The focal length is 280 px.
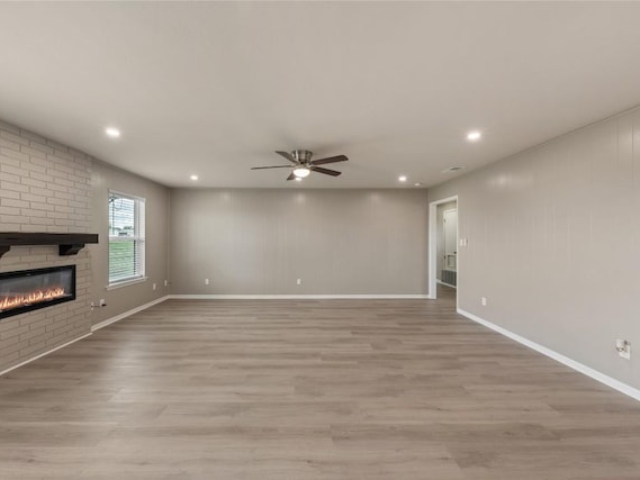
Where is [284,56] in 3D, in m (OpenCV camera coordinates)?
(-0.24, -1.19, 1.82)

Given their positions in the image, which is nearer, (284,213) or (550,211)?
(550,211)

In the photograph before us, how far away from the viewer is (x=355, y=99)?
240 centimetres

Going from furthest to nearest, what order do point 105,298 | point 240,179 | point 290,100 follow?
point 240,179 → point 105,298 → point 290,100

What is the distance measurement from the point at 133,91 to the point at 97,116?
2.57ft

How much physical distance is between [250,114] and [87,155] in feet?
9.64

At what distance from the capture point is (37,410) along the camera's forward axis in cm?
213

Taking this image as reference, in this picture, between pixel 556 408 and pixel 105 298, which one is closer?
pixel 556 408

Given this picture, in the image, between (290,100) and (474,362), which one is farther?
(474,362)

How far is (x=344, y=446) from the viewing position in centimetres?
190

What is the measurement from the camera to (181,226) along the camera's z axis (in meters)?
6.42

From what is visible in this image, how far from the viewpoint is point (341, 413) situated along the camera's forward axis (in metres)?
2.26

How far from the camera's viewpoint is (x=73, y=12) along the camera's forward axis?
141cm

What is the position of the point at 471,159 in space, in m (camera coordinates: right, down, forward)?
(2.23, -1.20, 4.31)

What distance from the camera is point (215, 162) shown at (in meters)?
4.28

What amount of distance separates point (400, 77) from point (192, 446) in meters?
2.96

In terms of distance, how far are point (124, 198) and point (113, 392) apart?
367 centimetres

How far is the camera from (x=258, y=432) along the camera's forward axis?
2.01m

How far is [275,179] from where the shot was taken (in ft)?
18.1

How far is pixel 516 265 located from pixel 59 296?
608cm

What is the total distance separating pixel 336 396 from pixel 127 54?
119 inches

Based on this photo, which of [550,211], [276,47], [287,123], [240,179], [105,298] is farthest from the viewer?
[240,179]

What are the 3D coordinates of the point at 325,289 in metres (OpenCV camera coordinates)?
(0.11, 1.17, 6.71)
